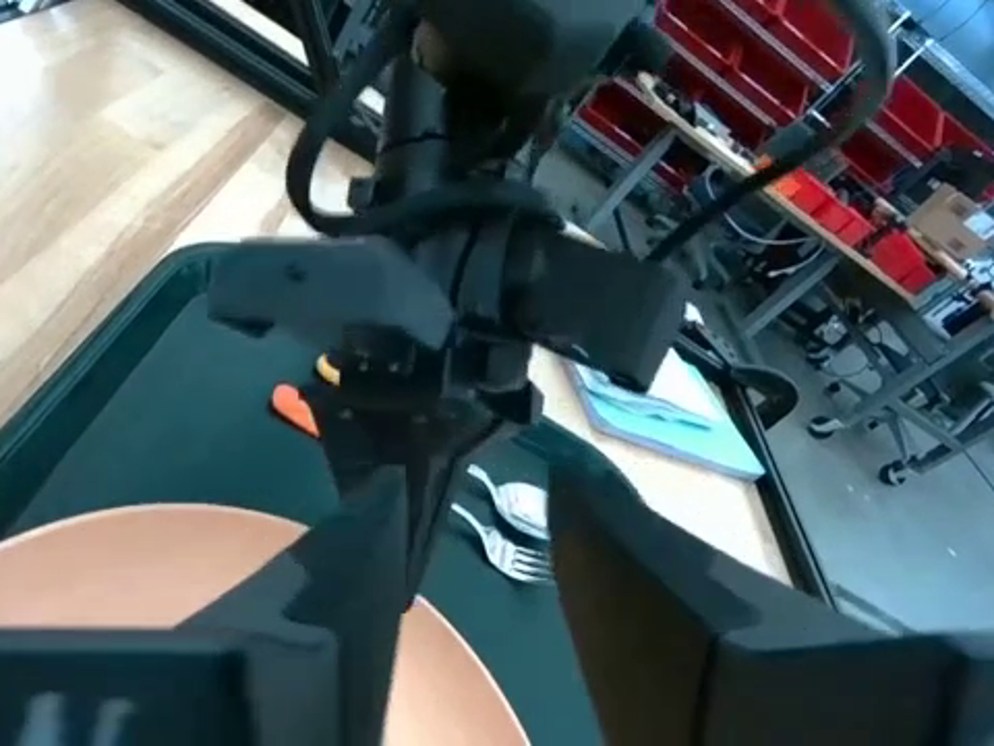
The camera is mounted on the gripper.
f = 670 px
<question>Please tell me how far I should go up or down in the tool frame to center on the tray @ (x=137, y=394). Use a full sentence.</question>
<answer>The TCP, moving up or down in the gripper's frame to center on the tray @ (x=137, y=394), needs to go 6.0 centimetres down.</answer>
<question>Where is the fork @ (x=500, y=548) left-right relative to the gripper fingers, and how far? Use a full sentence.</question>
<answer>The lateral move that lines the hand up with the fork @ (x=500, y=548) is 4.0 centimetres to the right.</answer>
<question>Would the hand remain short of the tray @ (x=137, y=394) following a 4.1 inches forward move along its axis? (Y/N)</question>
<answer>Y.</answer>
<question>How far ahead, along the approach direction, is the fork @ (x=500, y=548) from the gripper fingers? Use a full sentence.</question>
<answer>The fingertips would draw level with the fork @ (x=500, y=548) after a forward move of 21.9 centimetres.</answer>
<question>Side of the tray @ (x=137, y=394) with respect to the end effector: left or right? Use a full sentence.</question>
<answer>Relative to my fingers, the tray @ (x=137, y=394) is on my left.</answer>
